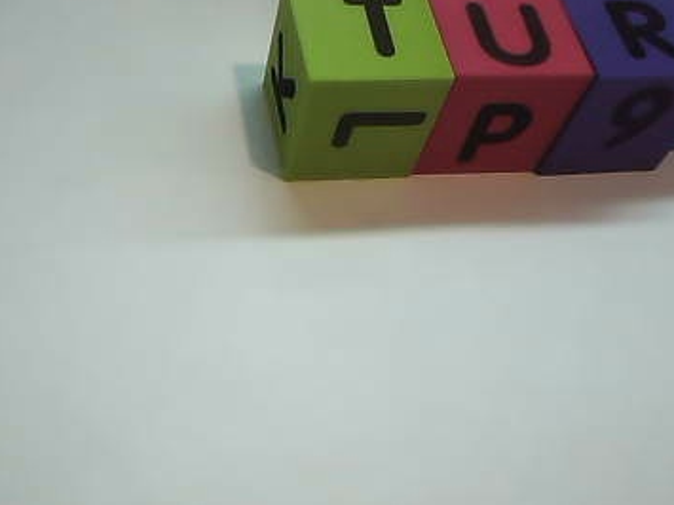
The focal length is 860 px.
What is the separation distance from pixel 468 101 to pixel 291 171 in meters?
0.065

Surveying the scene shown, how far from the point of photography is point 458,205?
1.079 feet

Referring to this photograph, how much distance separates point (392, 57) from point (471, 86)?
29 mm

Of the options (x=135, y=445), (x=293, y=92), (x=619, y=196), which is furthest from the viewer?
(x=619, y=196)

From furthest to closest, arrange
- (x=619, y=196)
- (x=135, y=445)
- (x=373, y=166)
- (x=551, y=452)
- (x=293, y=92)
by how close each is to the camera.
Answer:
(x=619, y=196) > (x=373, y=166) > (x=293, y=92) > (x=551, y=452) > (x=135, y=445)

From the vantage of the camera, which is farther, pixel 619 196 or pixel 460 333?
pixel 619 196

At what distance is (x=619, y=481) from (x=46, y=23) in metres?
0.267

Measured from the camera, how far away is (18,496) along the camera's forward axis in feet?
0.759

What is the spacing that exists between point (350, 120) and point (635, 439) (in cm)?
14.0

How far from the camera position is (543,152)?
0.338 metres

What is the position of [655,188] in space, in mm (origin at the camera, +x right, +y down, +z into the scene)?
(124, -24, 355)

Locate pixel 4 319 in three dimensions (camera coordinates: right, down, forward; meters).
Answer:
(-0.104, 0.021, 0.261)

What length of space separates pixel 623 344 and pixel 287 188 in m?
0.129

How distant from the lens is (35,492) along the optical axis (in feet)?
0.764

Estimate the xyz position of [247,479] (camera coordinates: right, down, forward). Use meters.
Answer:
(-0.026, 0.067, 0.249)

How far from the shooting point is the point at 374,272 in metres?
0.303

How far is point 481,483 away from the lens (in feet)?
0.871

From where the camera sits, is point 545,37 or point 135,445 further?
point 545,37

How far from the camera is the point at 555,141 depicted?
1.091 feet

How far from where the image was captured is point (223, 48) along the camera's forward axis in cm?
35.1

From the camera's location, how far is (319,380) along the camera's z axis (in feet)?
0.897

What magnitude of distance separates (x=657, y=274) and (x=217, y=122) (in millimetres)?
172

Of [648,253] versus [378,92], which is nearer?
[378,92]
